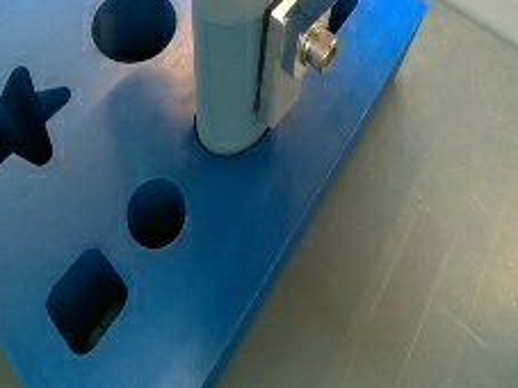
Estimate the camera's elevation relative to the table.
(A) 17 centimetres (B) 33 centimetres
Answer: A
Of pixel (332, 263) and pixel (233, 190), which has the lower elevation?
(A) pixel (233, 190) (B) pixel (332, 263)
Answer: B
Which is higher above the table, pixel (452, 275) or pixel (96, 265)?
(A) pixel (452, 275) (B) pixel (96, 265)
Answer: B
